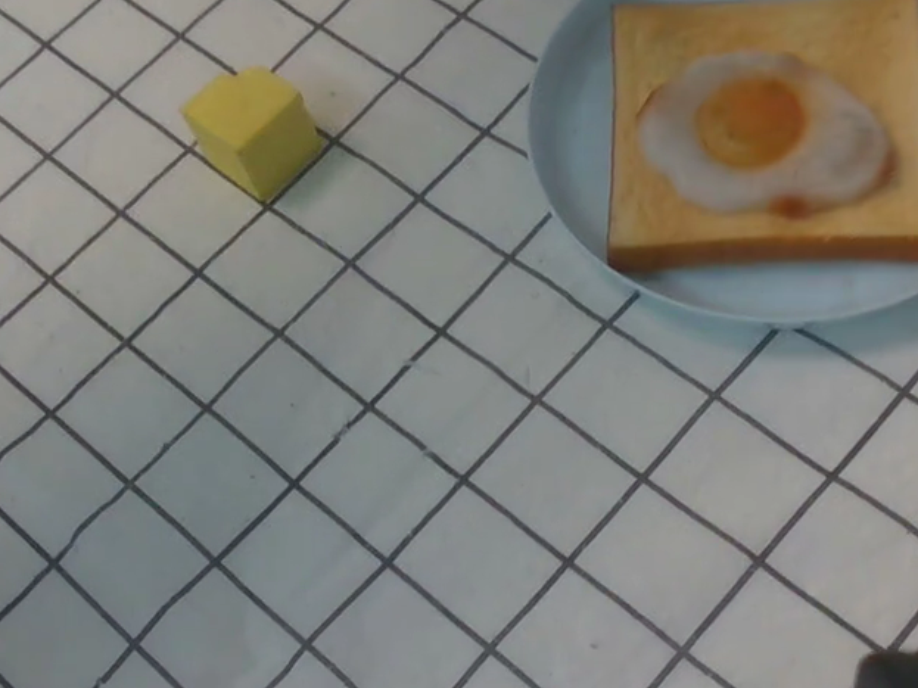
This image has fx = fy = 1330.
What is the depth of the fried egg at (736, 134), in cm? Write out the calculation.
Physical size ≈ 8.8 cm
Opposite edges: (637, 134), (886, 134)
Apparent size = 886 - 637 = 249 px
Depth = focal length * physical size / apparent size = 1330 * 8.8 / 249 = 47.0 cm
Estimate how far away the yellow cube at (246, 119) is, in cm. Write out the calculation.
Physical size ≈ 5.0 cm
Opposite edges: (211, 81), (297, 173)
Apparent size = sqrt((297 - 211)^2 + (173 - 81)^2) = 126 px
Depth = focal length * physical size / apparent size = 1330 * 5.0 / 126 = 52.8 cm
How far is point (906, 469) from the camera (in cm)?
45.4
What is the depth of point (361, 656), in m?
0.461
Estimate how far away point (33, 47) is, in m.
0.632
